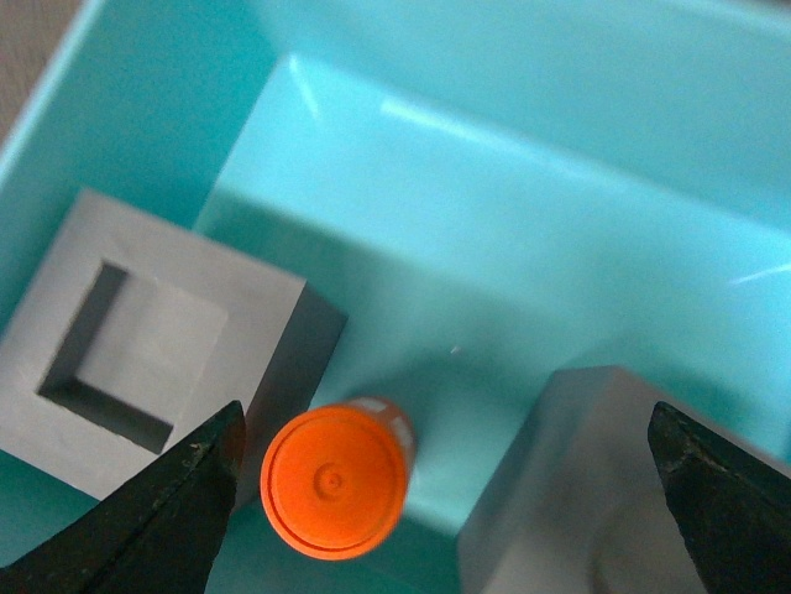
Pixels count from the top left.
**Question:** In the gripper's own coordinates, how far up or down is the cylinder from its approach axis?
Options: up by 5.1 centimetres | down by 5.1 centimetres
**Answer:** down by 5.1 centimetres

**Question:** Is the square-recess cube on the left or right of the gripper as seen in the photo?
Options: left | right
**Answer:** left

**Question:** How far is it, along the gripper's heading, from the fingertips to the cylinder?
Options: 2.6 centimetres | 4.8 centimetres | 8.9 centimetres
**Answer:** 2.6 centimetres

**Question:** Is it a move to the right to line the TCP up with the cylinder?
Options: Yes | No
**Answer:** No

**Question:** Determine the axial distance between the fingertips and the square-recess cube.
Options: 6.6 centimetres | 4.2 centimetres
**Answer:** 6.6 centimetres

